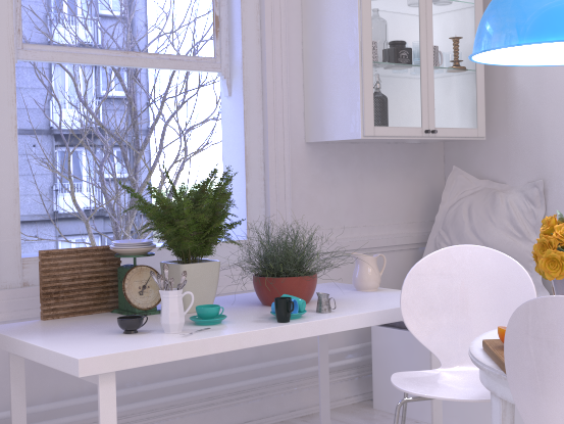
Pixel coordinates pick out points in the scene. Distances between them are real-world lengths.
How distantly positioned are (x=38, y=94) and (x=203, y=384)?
374cm

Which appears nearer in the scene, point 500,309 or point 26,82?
point 500,309

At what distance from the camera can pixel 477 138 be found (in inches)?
171

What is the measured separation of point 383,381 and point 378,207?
86cm

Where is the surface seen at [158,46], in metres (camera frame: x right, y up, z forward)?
(-0.52, 0.71, 3.87)

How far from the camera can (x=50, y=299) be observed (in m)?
3.13

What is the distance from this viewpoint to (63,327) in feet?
9.68

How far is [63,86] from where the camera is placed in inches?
276

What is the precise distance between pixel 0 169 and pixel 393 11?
5.87 ft

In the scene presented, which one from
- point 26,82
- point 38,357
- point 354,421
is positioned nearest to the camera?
point 38,357

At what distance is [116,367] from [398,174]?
2.38 meters

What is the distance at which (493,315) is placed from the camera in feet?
9.66

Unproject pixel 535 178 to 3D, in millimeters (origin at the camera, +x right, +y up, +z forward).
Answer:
(1220, 161, 4288)

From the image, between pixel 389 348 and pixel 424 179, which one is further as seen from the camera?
pixel 424 179

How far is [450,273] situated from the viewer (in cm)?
297

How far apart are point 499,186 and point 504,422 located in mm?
2463

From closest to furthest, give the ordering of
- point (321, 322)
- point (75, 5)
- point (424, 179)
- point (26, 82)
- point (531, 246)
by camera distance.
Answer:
point (321, 322) → point (75, 5) → point (531, 246) → point (424, 179) → point (26, 82)

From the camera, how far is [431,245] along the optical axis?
4.50m

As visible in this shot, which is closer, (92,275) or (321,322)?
(321,322)

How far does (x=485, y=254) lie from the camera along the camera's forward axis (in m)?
2.96

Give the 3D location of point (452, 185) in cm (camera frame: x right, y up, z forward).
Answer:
(86, 13, 450)

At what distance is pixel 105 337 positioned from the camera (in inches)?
108

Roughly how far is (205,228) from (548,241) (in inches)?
52.5
